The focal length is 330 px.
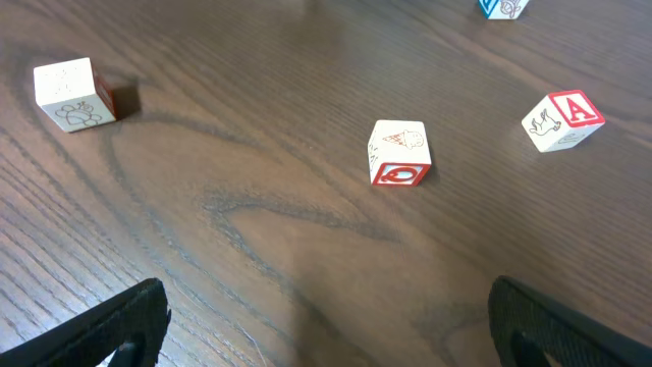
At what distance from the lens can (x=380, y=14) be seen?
0.294 meters

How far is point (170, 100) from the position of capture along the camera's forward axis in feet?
0.751

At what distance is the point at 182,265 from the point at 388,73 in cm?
20.0

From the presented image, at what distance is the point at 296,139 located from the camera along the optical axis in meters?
0.223

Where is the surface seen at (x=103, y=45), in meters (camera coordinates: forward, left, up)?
(0.247, 0.166, 0.103)

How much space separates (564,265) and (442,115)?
4.89 inches

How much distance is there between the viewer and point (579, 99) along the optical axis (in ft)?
0.707

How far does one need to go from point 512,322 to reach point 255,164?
165 millimetres

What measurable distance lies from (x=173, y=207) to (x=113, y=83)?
11.1cm

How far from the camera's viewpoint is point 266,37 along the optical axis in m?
0.267

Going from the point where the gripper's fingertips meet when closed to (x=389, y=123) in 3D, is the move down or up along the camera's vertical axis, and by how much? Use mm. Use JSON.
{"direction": "up", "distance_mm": 70}

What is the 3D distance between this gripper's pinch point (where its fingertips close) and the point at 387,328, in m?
0.095

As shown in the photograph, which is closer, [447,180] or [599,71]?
[447,180]

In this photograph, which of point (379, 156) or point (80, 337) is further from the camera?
point (379, 156)

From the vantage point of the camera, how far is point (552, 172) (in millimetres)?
230

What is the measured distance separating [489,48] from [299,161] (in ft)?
0.667

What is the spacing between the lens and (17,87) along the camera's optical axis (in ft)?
0.731

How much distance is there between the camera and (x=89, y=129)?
0.212 meters

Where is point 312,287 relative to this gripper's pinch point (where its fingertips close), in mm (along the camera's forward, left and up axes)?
(84, 6, -22)

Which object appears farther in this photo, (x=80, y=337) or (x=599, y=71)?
(x=599, y=71)

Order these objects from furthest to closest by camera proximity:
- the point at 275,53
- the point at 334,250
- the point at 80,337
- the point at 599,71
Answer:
the point at 599,71, the point at 275,53, the point at 334,250, the point at 80,337

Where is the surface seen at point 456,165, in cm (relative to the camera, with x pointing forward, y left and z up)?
(22.5, -9.1, 1.1)

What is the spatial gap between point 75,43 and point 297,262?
235 millimetres

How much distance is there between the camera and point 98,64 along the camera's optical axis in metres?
0.238

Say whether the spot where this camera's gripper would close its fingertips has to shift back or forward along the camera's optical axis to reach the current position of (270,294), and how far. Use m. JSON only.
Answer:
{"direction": "forward", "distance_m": 0.081}

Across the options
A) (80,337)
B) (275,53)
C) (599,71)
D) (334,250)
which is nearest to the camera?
(80,337)

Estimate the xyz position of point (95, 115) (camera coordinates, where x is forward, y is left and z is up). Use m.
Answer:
(0.206, 0.143, 0.042)
